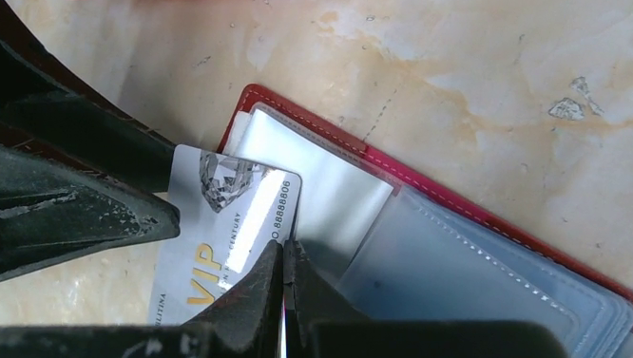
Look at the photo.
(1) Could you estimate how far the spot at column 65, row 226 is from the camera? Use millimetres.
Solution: 142
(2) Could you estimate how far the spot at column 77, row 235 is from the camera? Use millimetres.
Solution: 144
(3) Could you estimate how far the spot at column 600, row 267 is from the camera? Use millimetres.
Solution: 110
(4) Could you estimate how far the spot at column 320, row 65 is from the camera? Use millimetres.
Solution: 153
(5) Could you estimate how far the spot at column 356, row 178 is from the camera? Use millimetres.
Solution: 140
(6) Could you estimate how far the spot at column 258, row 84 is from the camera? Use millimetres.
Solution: 165
